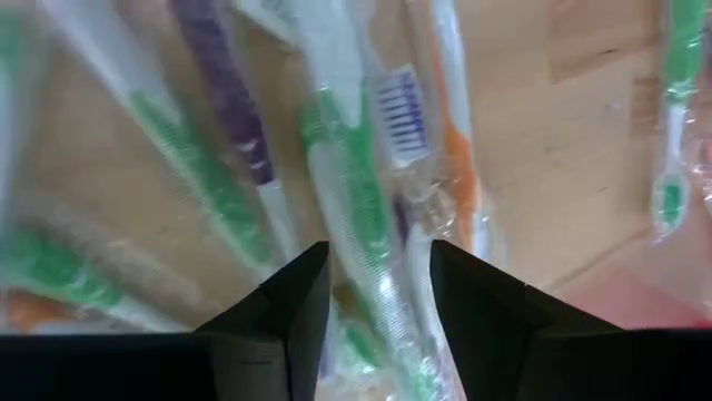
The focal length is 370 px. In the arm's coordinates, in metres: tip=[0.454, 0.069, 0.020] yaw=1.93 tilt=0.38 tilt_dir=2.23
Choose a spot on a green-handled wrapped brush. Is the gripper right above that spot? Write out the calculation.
Green-handled wrapped brush: at (356, 212)
Going straight down, the gripper lands at: (363, 238)
Error right in the picture ≈ -0.004 m
Error up in the picture ≈ 0.010 m
Picture right, in the arm's axes = (cos(yaw), sin(yaw)) = (cos(1.93), sin(1.93)) = (-0.352, 0.936)
Picture up, in the arm's axes = (-sin(yaw), cos(yaw)) = (-0.936, -0.352)
Move = error right × picture right + error up × picture up = -0.004 × (-0.352, 0.936) + 0.010 × (-0.936, -0.352) = (-0.008, -0.007) m
Target = tip + move = (0.454, 0.069) + (-0.008, -0.007) = (0.446, 0.062) m
Distance to move = √((-0.008)² + (-0.007)²) = 0.011 m
Lined up (within 0.02 m)? 0.011 < 0.02, so yes
